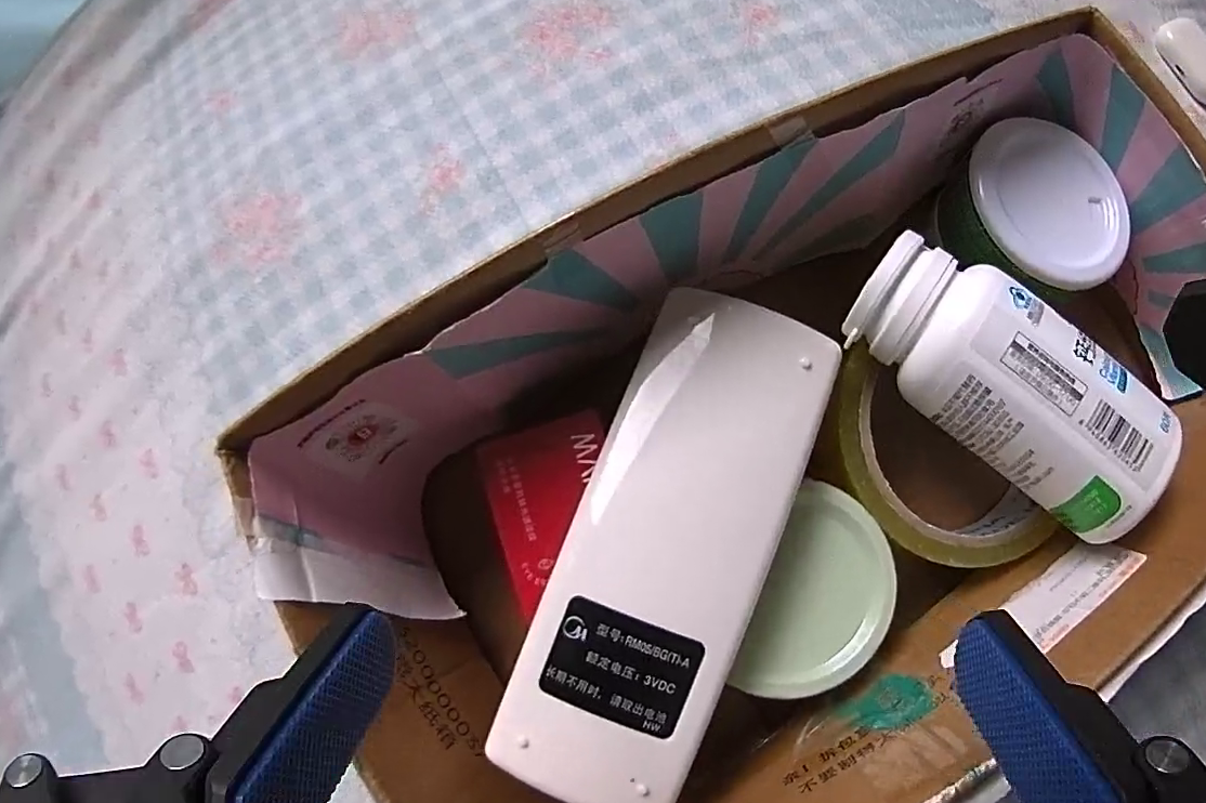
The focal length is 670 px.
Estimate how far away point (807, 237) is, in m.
0.224
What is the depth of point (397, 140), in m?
0.270
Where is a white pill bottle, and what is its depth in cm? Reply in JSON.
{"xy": [1023, 398], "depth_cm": 16.4}
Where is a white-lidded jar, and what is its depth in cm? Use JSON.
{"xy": [1047, 197], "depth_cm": 20.4}
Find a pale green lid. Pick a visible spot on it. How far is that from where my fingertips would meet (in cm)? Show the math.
Where the fingertips would meet: pixel (677, 602), depth ~ 13.1 cm
Pale green lid: pixel (818, 593), depth ~ 20.1 cm
Forward = object depth - fingertip depth = 20.1 - 13.1 = 7.0 cm
Right of the fingertips ~ 4.4 cm
Down from the fingertips ~ 1.7 cm
Distance = sqrt(forward**2 + right**2 + down**2) = sqrt(7.0**2 + 4.4**2 + 1.7**2) = 8.4 cm
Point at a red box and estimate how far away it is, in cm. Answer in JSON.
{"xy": [536, 508], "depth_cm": 20.4}
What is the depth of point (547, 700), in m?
0.174
